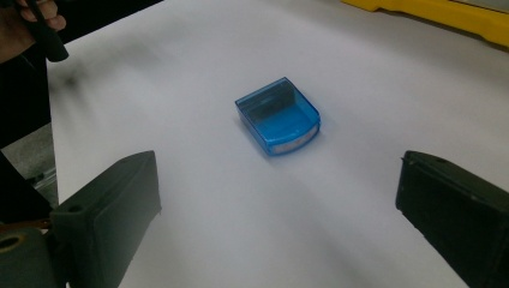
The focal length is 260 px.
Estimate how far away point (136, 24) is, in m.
0.417
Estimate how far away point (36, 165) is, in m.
1.256
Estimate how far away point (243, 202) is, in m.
0.183
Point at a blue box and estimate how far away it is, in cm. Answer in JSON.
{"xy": [276, 115], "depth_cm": 20.3}
